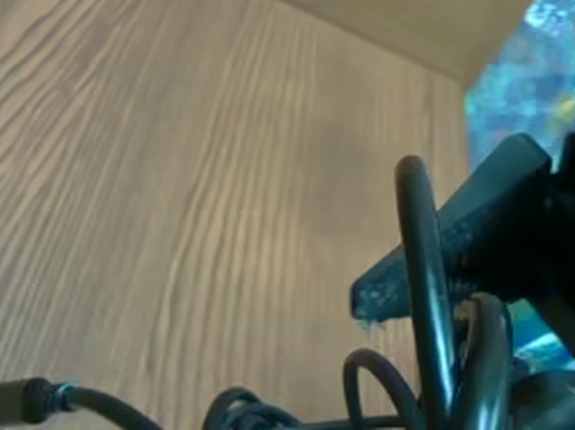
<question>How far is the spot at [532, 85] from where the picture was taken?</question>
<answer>about 0.876 meters</answer>
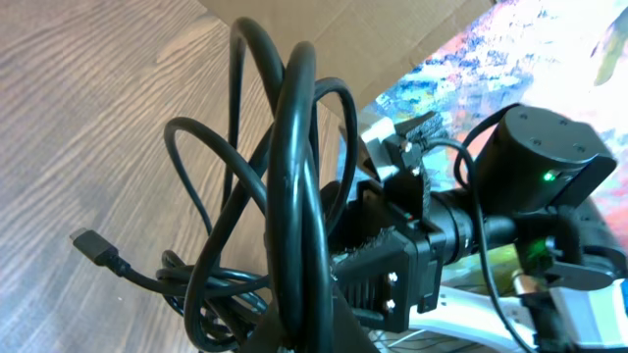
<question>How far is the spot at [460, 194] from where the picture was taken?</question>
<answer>about 0.251 meters</answer>
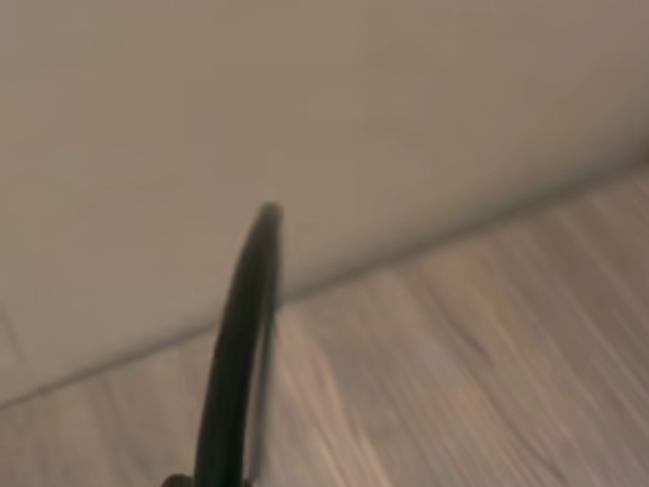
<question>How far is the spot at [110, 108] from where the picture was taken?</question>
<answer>about 0.349 meters</answer>
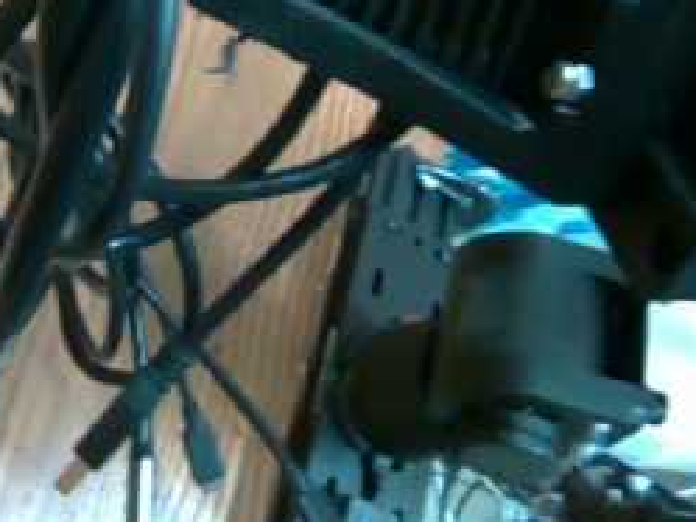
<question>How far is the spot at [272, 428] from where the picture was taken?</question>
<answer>about 0.434 meters</answer>
